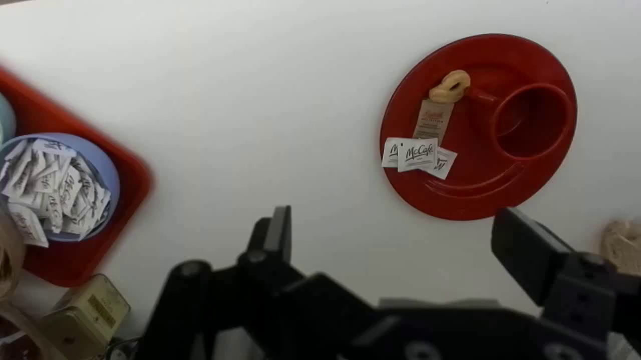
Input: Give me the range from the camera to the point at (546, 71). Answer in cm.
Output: 46.4 cm
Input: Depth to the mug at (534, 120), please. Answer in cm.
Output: 48.6 cm
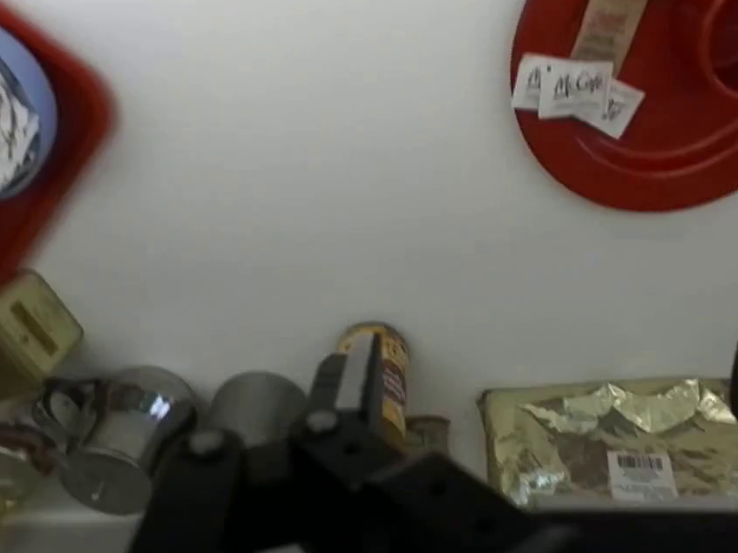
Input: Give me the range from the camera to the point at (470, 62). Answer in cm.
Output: 50.8 cm
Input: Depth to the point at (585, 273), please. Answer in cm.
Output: 59.3 cm
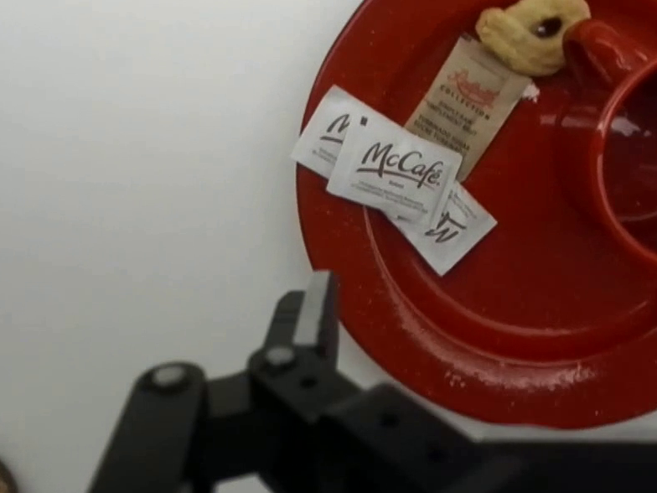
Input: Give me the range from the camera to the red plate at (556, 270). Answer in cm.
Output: 31.9 cm
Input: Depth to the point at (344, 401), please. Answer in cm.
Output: 9.8 cm
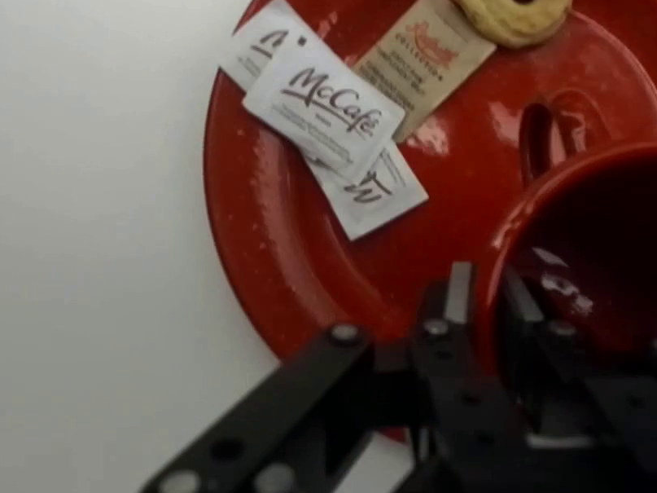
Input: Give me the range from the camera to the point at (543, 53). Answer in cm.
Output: 26.9 cm
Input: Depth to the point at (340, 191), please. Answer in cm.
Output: 27.4 cm
